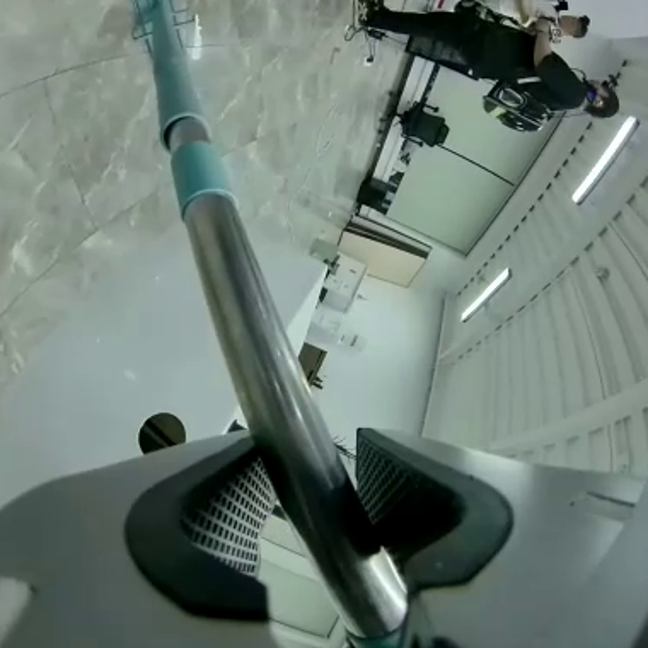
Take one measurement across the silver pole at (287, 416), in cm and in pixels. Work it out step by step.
Real size ≈ 2.7 cm
Opposite edges: (253, 432), (314, 405)
Size in pixels = √((314 − 253)² + (432 − 405)²) = 67 px
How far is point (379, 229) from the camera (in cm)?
518.0
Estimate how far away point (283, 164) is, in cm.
141.9
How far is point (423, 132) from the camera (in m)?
3.509
